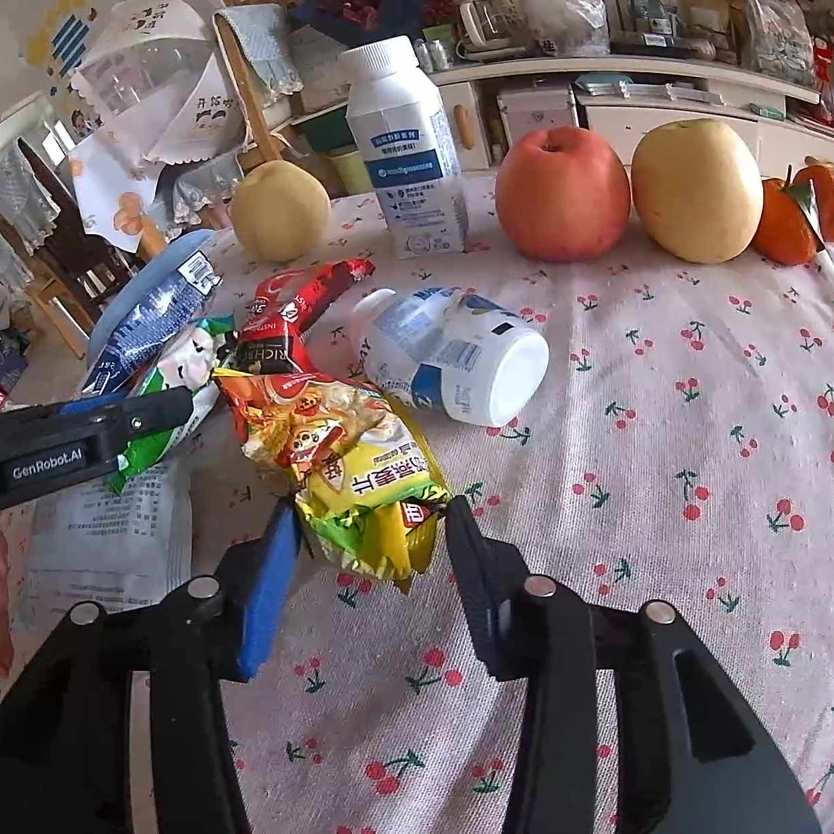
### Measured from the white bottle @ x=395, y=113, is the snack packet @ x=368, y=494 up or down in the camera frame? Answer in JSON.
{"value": "down"}

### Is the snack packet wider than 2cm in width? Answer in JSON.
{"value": true}

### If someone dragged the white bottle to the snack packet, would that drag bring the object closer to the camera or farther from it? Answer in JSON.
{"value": "closer"}

